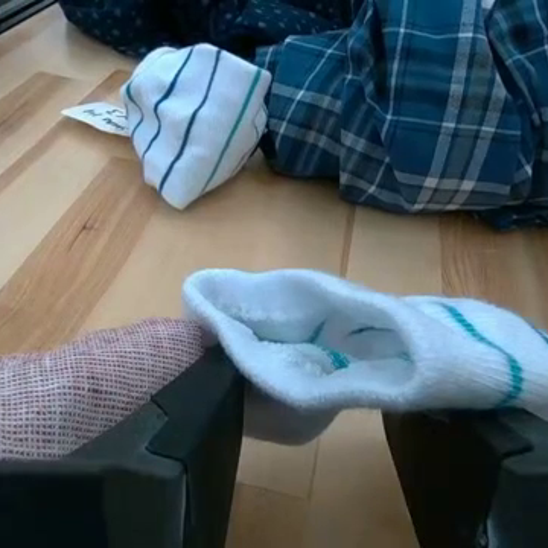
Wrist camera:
**Judging by the image, how wide do you think the cloth at (195,90) is? Say it as you would aloud.**
Seven centimetres.

